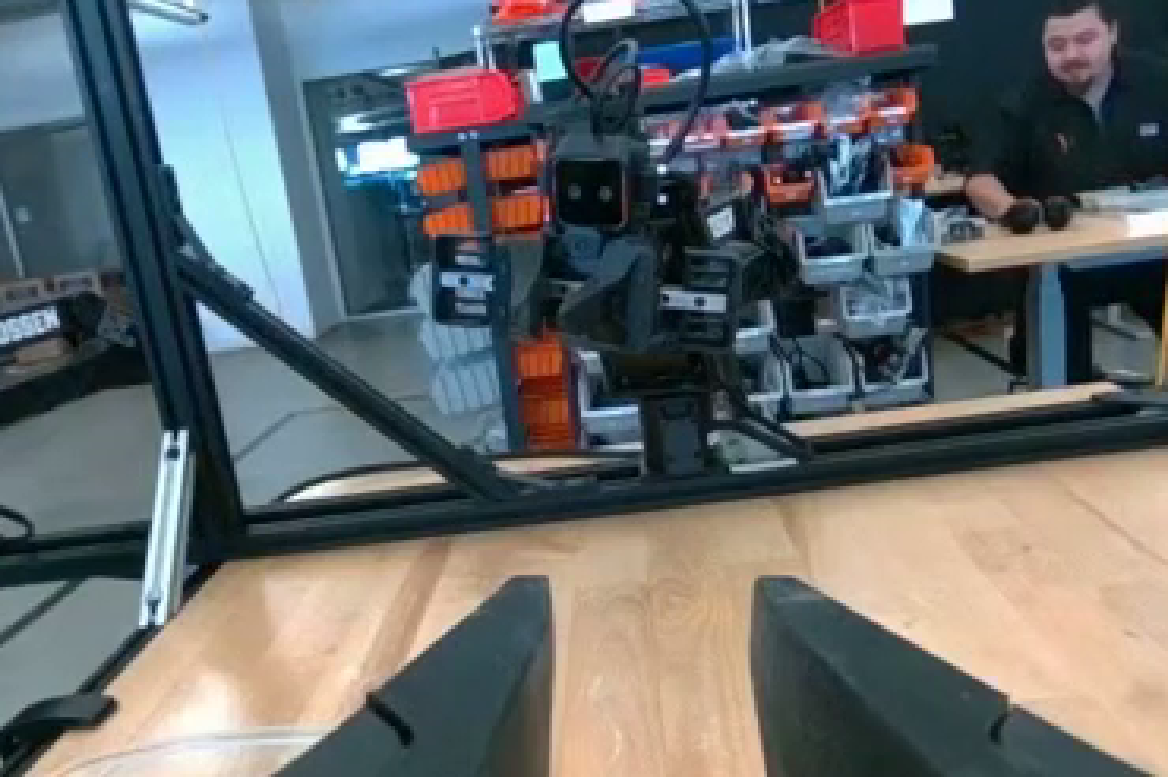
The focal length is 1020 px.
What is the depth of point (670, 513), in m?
0.733
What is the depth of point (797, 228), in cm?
243.2
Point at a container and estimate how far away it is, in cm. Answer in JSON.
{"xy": [863, 23], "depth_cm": 242.0}
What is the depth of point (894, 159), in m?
2.426
